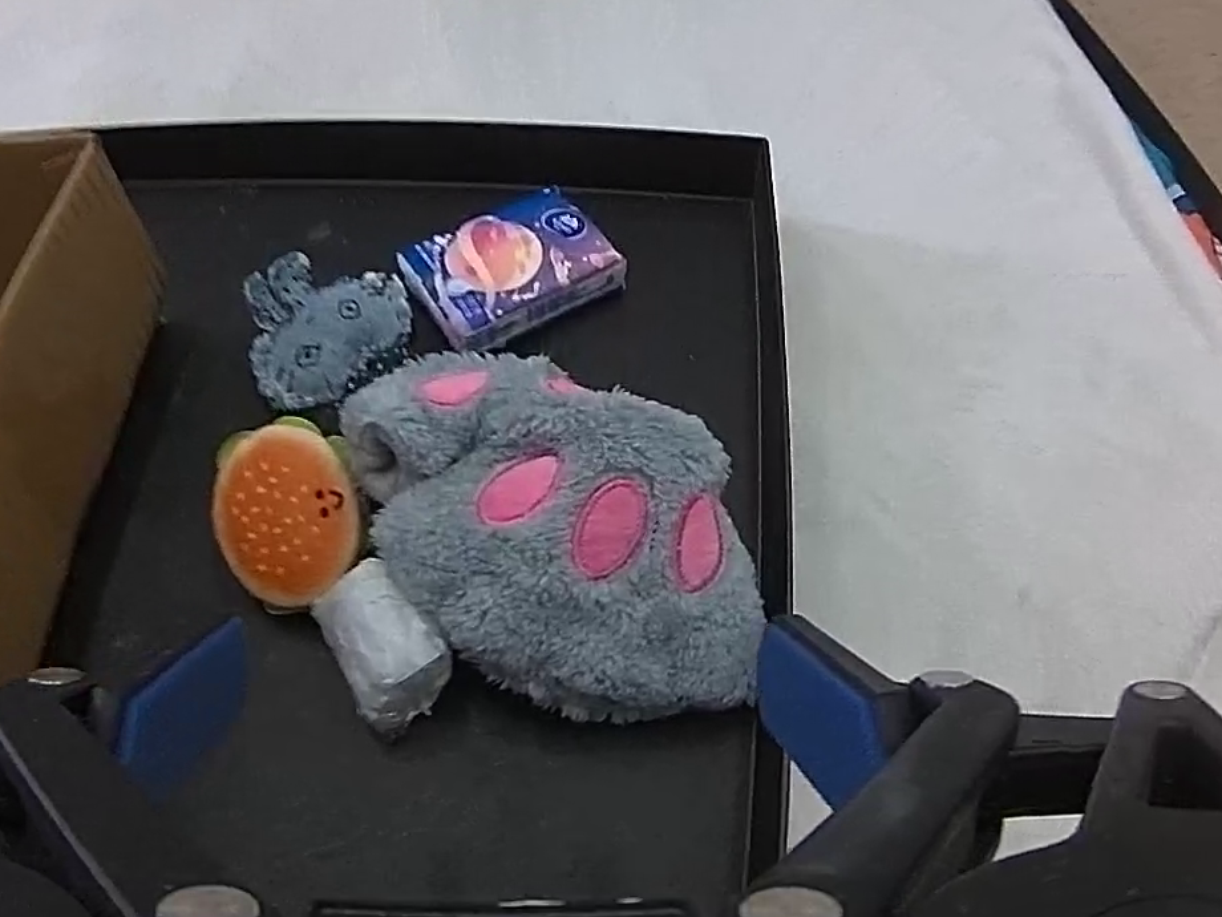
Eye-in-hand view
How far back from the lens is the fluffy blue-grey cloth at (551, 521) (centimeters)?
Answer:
Relative to the camera, the fluffy blue-grey cloth at (551, 521) sits at a depth of 25.8 centimeters.
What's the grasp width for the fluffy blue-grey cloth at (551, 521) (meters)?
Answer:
To fit around the fluffy blue-grey cloth at (551, 521), the fingers should spread 0.093 meters.
